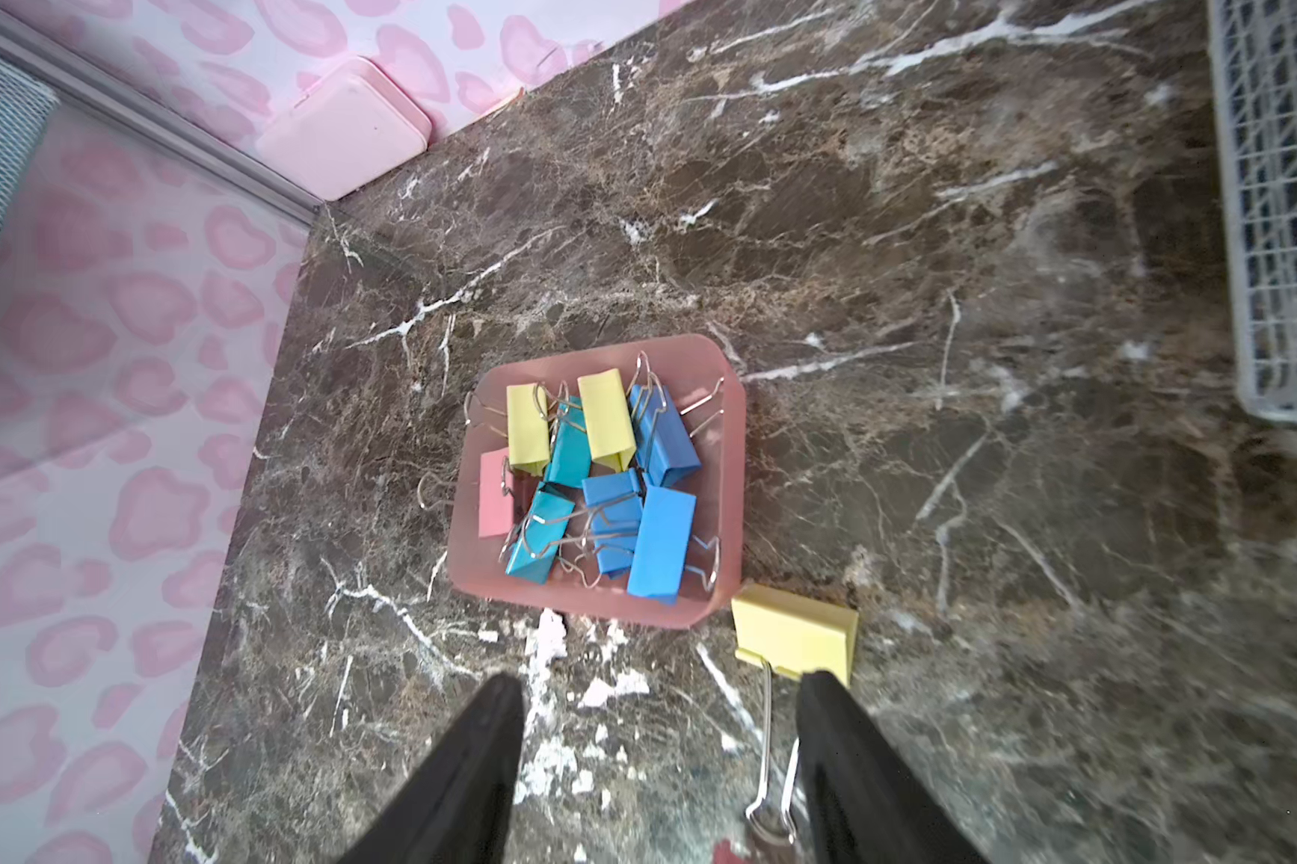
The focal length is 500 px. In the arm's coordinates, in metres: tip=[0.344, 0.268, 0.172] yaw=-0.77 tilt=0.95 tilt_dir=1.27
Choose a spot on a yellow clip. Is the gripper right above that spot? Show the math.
Yellow clip: pixel (795, 631)
Spot straight below the gripper: (834, 656)
Error right in the image ≈ -0.015 m
Error up in the image ≈ 0.008 m
Image right, in the arm's axes = (cos(yaw), sin(yaw)) = (cos(-0.77), sin(-0.77)) = (0.718, -0.696)
Image up, in the arm's axes = (-sin(yaw), cos(yaw)) = (0.696, 0.718)
Move = error right × image right + error up × image up = -0.015 × (0.718, -0.696) + 0.008 × (0.696, 0.718) = (-0.005, 0.016) m
Goal = tip + move = (0.344, 0.268) + (-0.005, 0.016) = (0.339, 0.284) m
Distance to move = √((-0.005)² + 0.016²) = 0.017 m
Lined up (within 0.02 m)? 0.017 < 0.02, so yes
